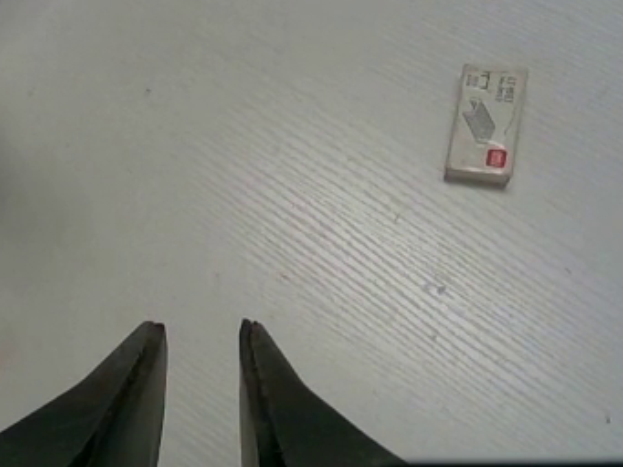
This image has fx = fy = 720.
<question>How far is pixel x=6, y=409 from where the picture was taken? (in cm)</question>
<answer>35.3</answer>
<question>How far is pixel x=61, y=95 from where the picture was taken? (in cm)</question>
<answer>39.5</answer>
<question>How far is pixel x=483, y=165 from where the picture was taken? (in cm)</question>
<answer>34.6</answer>
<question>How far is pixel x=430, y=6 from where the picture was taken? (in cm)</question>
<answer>38.6</answer>
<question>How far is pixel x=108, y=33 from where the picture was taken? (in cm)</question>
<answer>40.1</answer>
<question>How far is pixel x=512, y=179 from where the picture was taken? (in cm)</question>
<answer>35.8</answer>
